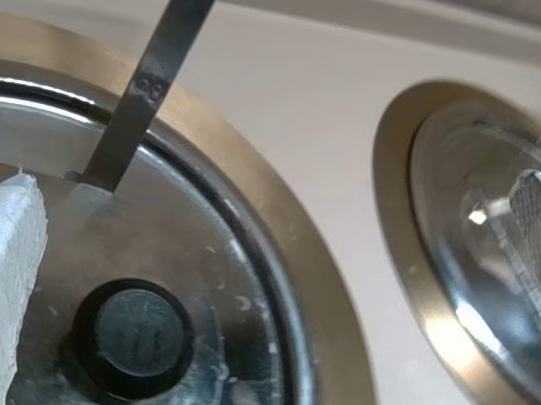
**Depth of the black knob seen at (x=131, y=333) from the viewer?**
22.4 cm

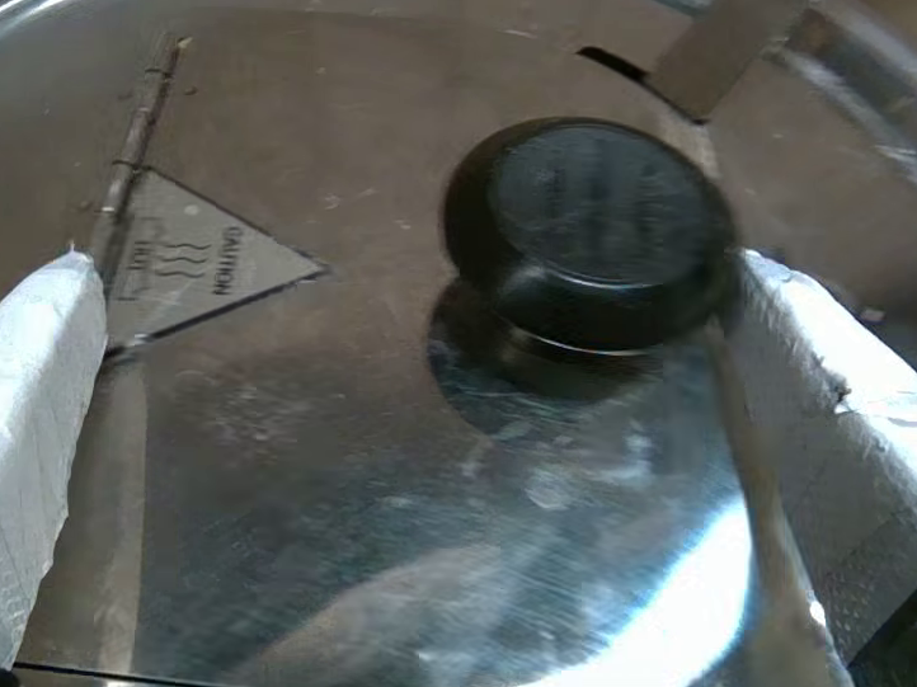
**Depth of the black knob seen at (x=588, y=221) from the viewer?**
11.7 cm

